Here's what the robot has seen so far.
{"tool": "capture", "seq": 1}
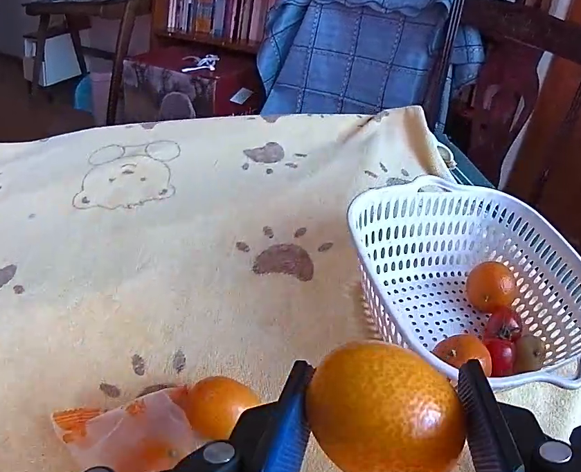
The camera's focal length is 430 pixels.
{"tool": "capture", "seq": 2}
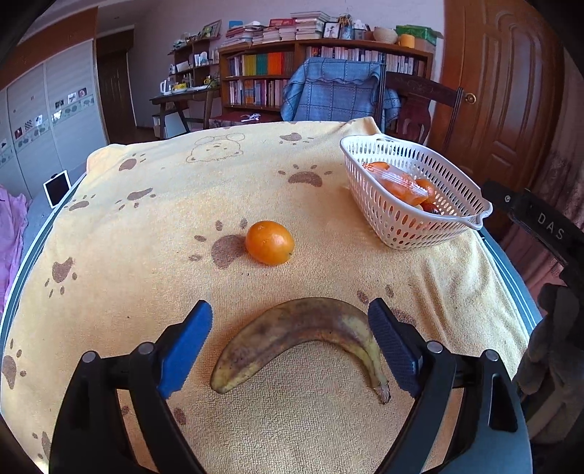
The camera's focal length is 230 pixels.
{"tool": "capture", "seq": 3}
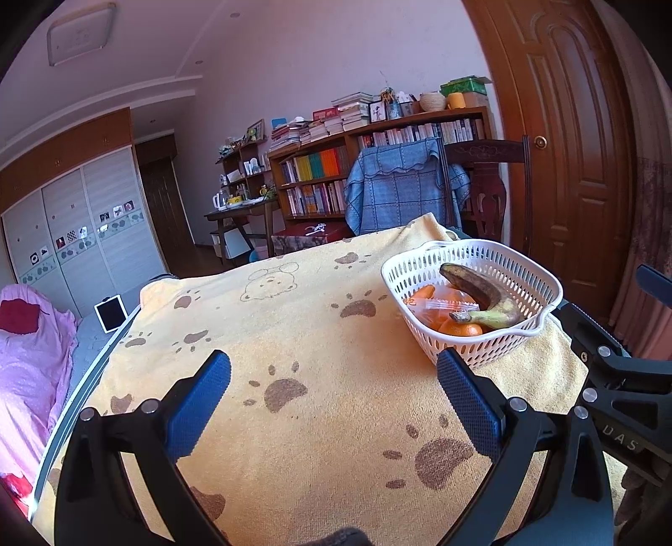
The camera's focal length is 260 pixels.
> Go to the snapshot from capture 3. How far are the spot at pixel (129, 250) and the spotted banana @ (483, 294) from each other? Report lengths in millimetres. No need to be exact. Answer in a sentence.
The estimated distance from the spotted banana @ (483, 294) to the spot at pixel (129, 250) is 3785mm.
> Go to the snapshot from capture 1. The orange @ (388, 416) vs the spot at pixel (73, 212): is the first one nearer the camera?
Yes
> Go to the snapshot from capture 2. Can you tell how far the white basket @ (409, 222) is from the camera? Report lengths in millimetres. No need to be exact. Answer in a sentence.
Looking through the camera, the white basket @ (409, 222) is about 166mm away.
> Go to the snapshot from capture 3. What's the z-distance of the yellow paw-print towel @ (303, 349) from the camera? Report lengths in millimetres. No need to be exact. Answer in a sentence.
The camera's distance to the yellow paw-print towel @ (303, 349) comes out to 285mm.
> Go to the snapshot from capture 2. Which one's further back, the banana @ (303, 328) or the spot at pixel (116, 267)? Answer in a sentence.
Comparing how far the banana @ (303, 328) and the spot at pixel (116, 267) are from the camera, the farther is the spot at pixel (116, 267).
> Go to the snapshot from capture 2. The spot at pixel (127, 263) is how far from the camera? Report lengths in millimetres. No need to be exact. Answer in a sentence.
The spot at pixel (127, 263) sits 188mm from the camera.
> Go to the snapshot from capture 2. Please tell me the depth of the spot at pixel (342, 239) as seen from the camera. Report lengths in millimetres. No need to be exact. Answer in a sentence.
The estimated depth of the spot at pixel (342, 239) from the camera is 226mm.
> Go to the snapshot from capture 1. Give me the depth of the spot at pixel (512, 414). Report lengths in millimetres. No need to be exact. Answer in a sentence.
In camera coordinates, the spot at pixel (512, 414) has a depth of 78mm.
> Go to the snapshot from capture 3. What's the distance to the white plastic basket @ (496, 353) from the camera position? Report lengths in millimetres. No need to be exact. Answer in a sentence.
As far as I can tell, the white plastic basket @ (496, 353) is 187mm from the camera.
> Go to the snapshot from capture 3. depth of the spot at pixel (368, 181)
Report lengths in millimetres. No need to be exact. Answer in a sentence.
The distance from the camera to the spot at pixel (368, 181) is 1239mm.
